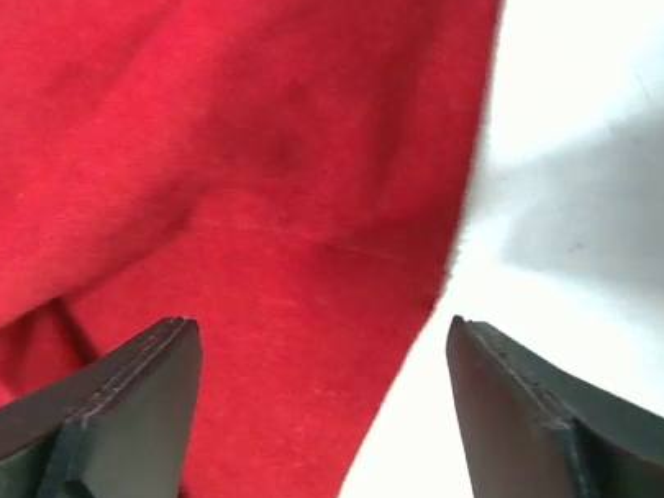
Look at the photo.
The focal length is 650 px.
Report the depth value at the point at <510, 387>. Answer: Roughly 0.102 m.
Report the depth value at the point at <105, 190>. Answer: Roughly 0.174 m.
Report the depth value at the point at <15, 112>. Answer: Roughly 0.186 m.
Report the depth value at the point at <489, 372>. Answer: Roughly 0.116 m.
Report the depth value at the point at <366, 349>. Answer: Roughly 0.182 m.
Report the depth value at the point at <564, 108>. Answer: Roughly 0.146 m.
